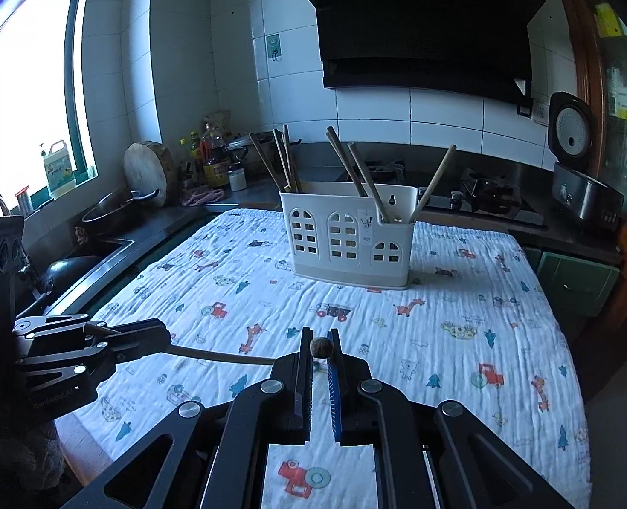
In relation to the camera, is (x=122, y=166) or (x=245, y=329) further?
(x=122, y=166)

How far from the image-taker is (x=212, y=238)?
1.988ft

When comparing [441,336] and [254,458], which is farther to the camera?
[441,336]

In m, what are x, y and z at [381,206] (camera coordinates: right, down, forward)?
(0.085, -0.061, 0.320)

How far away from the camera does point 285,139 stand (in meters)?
0.393

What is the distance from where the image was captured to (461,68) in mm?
728

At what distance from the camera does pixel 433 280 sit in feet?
1.288

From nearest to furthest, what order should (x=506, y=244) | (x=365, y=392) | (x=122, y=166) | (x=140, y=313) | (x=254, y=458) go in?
(x=254, y=458) → (x=365, y=392) → (x=140, y=313) → (x=506, y=244) → (x=122, y=166)

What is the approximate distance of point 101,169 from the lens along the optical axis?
0.869 m

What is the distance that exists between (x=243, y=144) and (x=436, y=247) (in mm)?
925

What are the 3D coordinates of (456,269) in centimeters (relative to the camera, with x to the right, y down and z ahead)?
(25.0, 2.3, 41.1)

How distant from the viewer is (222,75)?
1121 mm

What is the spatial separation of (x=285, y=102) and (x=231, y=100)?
32.1 cm

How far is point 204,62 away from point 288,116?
1.918ft

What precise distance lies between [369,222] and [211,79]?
4.421 ft

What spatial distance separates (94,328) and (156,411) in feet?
0.553

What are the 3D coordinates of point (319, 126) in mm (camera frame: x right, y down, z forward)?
(26, -602, 1135)

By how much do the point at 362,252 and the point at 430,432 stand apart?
317mm

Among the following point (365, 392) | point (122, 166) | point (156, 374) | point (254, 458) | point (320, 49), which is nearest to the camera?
point (254, 458)

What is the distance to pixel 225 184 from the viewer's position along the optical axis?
1.039 meters

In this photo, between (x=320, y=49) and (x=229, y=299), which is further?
(x=320, y=49)

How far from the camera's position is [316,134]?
1162 mm

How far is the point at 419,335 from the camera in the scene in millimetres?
296
